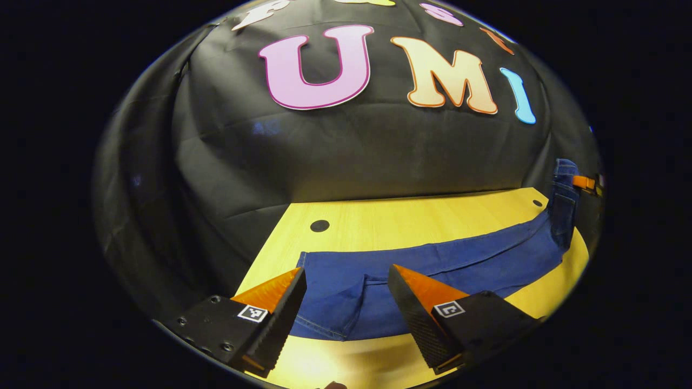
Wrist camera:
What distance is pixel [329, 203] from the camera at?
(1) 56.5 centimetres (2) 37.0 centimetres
(1)
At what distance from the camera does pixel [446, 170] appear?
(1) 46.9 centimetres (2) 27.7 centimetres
(1)
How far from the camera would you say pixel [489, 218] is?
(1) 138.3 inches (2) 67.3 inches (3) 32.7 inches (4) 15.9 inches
(4)
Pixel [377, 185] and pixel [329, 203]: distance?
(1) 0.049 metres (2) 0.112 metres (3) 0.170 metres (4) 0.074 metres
(3)
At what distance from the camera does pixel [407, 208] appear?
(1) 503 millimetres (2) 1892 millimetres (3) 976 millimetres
(1)
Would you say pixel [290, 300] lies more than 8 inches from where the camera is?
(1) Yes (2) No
(2)
